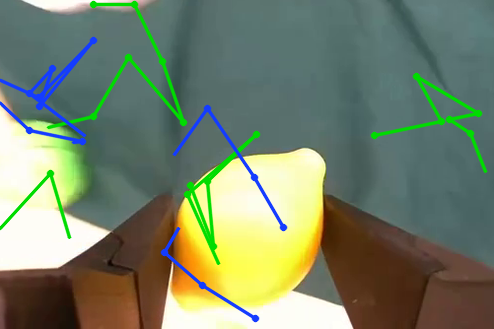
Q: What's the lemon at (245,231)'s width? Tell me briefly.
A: Close to 4.3 centimetres.
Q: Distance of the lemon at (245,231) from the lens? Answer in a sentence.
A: It's about 8.4 centimetres away.
